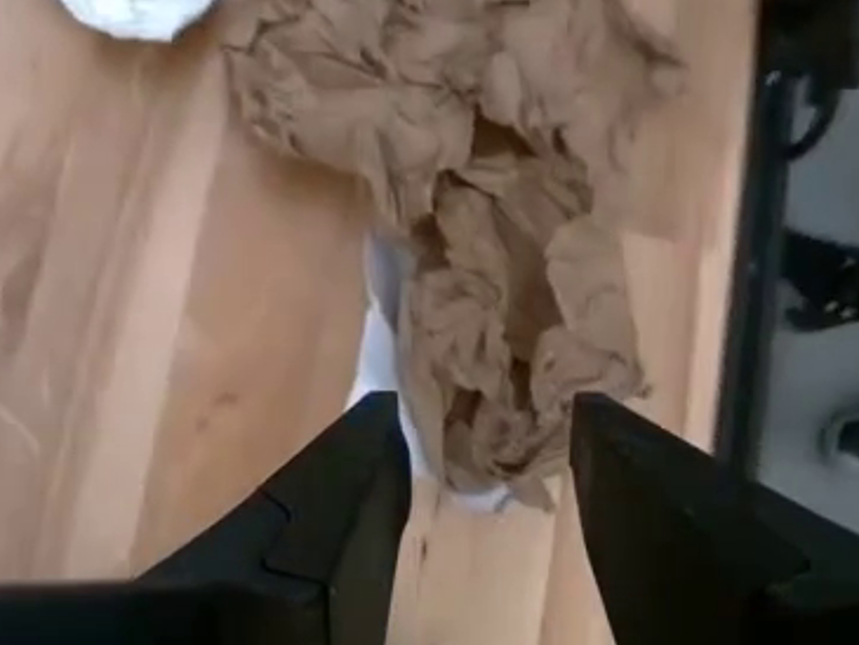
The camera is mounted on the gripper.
The alignment correction needed for the towel located at (441, 76) in the end effector's frame is 0.00 m left and 0.04 m up.
Counting only the direction the gripper points, the towel located at (441, 76) is ahead of the jaw tips by 0.15 m.
